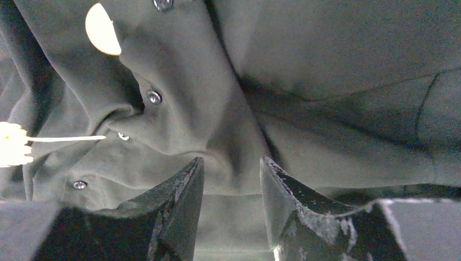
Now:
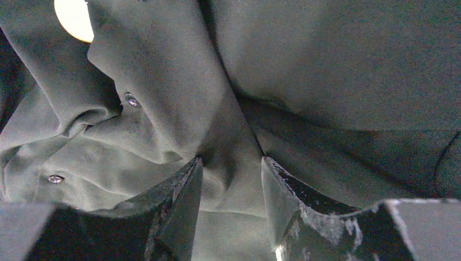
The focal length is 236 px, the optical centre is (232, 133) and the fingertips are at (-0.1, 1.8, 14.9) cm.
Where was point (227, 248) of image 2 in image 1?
[245, 229]
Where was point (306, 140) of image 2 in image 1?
[304, 117]
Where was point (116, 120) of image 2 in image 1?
[139, 117]
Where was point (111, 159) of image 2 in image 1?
[133, 157]
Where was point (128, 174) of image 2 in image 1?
[148, 170]
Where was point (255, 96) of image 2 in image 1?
[258, 83]
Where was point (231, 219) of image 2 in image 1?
[245, 201]
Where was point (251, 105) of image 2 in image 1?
[257, 94]
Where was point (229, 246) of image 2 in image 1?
[246, 226]
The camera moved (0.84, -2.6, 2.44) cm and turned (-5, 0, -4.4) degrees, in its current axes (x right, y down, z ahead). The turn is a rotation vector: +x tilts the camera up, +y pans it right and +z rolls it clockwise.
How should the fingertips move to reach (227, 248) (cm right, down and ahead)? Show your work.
In image 1: (245, 229)
Lens distortion: small
With the camera's turn undone = (245, 229) rotated by (5, 0, 4.4) degrees = (238, 206)
Disparity in y = 206 − 248 = -42 px
Pixels from centre = 206 − 133 = 73 px
Depth = (focal length × move down − pixels from centre × move ahead) ÷ disparity = (236 × (-2.6) − 73 × 2.44) ÷ (-42) = (-613.6 − 178.12) ÷ (-42) = -791.72 ÷ (-42) = 18.9 cm
Right of the camera = (x − centre x) × depth ÷ focal length = (227 − 232) × 18.9 ÷ 236 = -0.4 cm
Down from the camera = (y − centre y) × depth ÷ focal length = (248 − 133) × 18.9 ÷ 236 = 9.2 cm
From the fingertips = (right, down, depth) − fingertips = (-0.4, 9.2, 18.9) − (-0.1, 1.8, 14.9) = (-0.3, 7.4, 4.0) cm
Between the fingers? no
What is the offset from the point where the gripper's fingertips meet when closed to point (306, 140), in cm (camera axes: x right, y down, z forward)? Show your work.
In image 1: (304, 117)
Lens distortion: small
With the camera's turn undone = (304, 117) rotated by (5, 0, 4.4) degrees = (306, 102)
Disparity in y = 102 − 140 = -38 px
Pixels from centre = 102 − 133 = -31 px
Depth = (focal length × move down − pixels from centre × move ahead) ÷ disparity = (236 × (-2.6) − (-31) × 2.44) ÷ (-38) = (-613.6 − (-75.64)) ÷ (-38) = -537.96 ÷ (-38) = 14.2 cm
Right of the camera = (x − centre x) × depth ÷ focal length = (306 − 232) × 14.2 ÷ 236 = 4.5 cm
Down from the camera = (y − centre y) × depth ÷ focal length = (140 − 133) × 14.2 ÷ 236 = 0.4 cm
From the fingertips = (right, down, depth) − fingertips = (4.5, 0.4, 14.2) − (-0.1, 1.8, 14.9) = (4.6, -1.4, -0.7) cm
Between the fingers? maybe
